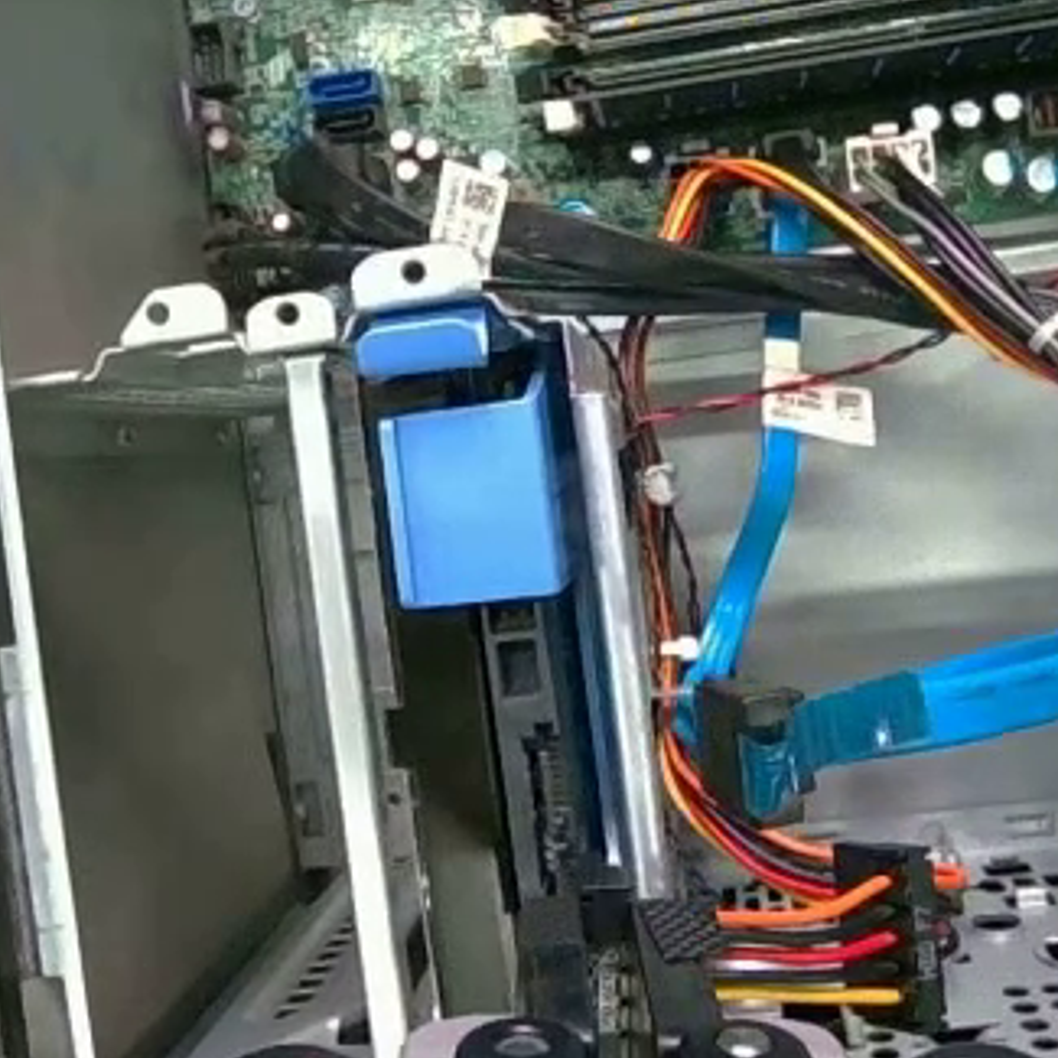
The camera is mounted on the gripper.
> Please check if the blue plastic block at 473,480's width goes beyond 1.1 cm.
yes
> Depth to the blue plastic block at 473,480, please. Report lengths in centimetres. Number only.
17.3
